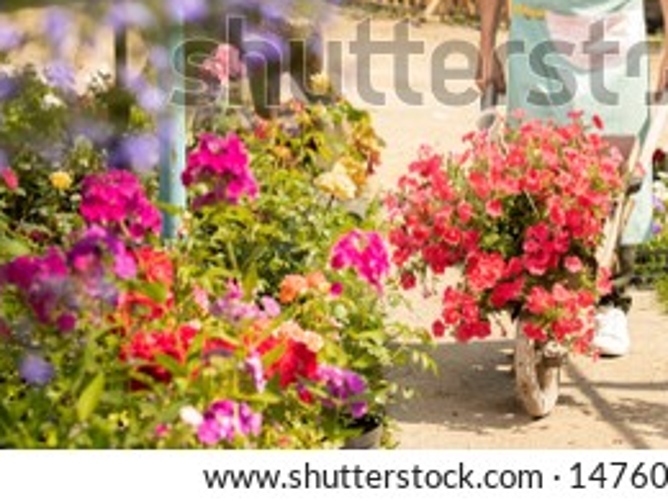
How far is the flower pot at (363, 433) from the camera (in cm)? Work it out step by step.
Edge pixels: (345, 441), (382, 441)
Actual size ≈ 8.2 cm
Size in the image = 382 − 345 = 37 px
Focal length ≈ 3440 px
Distance = focal length × actual size / size in the image = 3440 × 8.2 / 37 = 762.4 cm
